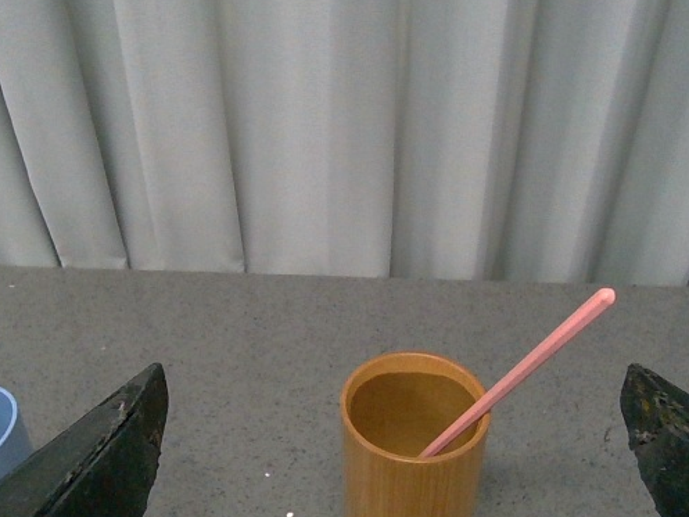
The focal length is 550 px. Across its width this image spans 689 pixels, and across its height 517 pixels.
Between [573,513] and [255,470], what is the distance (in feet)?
0.751

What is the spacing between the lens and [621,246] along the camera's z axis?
662mm

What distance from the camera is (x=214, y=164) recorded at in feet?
1.896

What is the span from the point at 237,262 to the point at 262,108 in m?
0.184

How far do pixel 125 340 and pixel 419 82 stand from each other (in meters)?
0.392

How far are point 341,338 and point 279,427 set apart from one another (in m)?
0.124

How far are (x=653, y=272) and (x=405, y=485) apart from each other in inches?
19.90

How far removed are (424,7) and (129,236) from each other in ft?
1.356

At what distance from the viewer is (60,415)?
1.510 ft

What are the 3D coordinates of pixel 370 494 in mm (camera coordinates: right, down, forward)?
(14, 128, 298)

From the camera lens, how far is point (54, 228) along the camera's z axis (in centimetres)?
62.2

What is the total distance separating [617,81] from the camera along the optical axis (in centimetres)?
53.3

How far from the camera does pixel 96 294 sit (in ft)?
1.998

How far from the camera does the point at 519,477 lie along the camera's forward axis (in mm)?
409

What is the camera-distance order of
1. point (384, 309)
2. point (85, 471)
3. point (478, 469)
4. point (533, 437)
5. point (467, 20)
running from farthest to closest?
point (384, 309) > point (467, 20) > point (533, 437) > point (478, 469) > point (85, 471)

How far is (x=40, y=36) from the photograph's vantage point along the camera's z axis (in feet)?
1.668

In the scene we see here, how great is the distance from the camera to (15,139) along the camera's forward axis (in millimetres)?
578

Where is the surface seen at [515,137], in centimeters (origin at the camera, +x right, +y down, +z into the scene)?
(18.2, -12.9, 58.9)

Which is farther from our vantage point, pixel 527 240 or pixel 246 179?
pixel 527 240

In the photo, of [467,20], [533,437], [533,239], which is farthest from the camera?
[533,239]

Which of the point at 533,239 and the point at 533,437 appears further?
the point at 533,239

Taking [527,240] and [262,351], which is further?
[527,240]

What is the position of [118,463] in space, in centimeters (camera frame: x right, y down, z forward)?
(-3.3, 3.0, 8.0)
